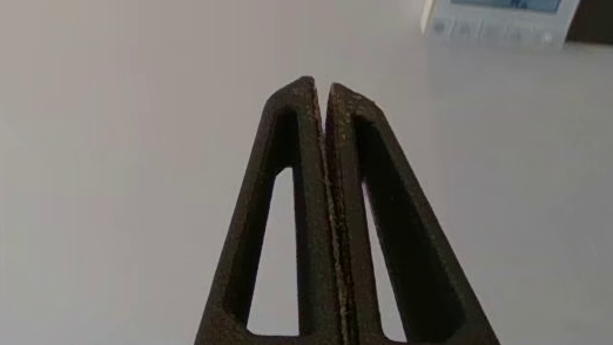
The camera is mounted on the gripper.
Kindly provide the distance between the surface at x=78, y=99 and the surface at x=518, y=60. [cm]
roughly 28.3cm
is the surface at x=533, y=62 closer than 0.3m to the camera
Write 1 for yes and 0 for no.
0
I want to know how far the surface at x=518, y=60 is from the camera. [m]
Estimated at 0.487m.
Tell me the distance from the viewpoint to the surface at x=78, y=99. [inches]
Around 19.1in.
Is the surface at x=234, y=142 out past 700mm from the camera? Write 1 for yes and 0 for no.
0
